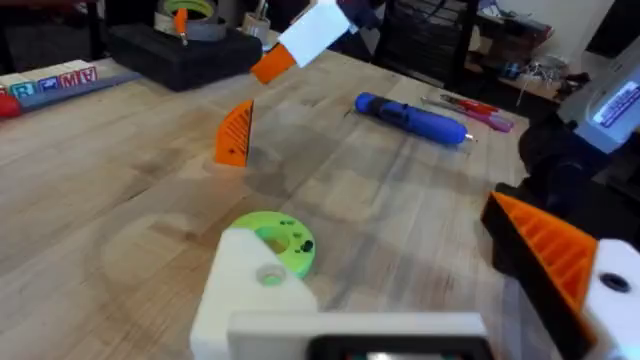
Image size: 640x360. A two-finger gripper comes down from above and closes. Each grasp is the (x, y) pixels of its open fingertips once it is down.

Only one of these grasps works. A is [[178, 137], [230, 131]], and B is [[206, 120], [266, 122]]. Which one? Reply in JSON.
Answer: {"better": "B", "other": "finger_hits_object"}

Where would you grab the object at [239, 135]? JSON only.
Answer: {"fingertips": [[210, 121], [264, 124]]}

